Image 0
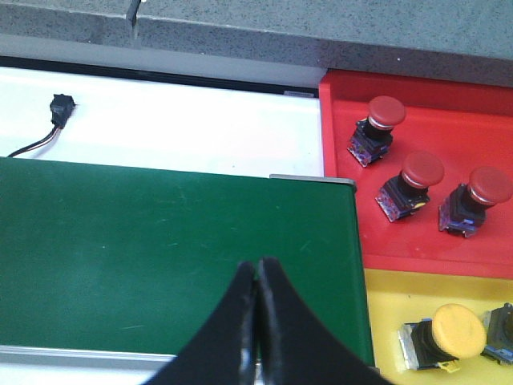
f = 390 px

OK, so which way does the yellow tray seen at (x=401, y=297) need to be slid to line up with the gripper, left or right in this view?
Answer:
left
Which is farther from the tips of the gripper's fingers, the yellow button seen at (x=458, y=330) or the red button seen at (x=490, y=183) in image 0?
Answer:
red button
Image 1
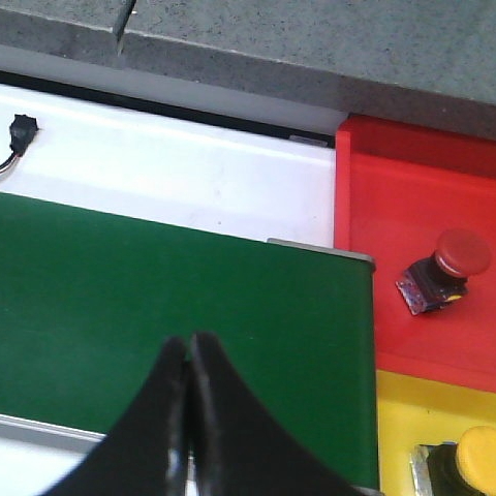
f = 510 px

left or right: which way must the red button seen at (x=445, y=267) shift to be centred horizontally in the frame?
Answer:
left
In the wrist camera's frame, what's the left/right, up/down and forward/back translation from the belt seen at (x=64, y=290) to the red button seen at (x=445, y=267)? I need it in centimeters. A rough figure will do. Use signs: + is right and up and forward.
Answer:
(27, 1, 4)
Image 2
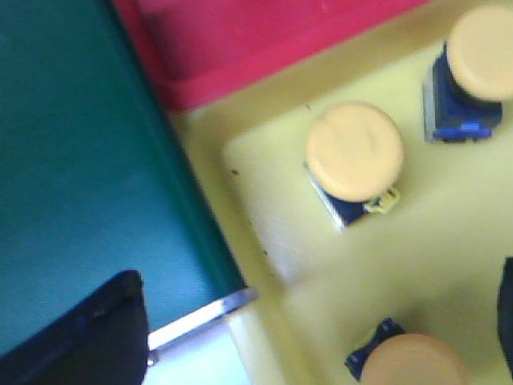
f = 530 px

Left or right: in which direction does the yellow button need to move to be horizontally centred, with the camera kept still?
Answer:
left
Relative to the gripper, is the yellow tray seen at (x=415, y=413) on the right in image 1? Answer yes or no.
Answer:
Yes
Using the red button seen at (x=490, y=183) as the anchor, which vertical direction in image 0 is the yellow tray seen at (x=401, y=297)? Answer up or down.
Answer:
down
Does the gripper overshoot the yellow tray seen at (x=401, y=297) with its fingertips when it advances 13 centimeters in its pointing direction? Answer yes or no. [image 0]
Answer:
No
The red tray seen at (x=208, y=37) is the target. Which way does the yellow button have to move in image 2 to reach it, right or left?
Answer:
left
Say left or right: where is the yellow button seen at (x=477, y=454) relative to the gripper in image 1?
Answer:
right
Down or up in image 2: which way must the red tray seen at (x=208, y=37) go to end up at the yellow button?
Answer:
down
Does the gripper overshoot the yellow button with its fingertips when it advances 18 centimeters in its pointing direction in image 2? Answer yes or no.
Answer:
Yes
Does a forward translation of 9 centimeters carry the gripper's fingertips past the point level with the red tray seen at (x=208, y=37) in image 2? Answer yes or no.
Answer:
No
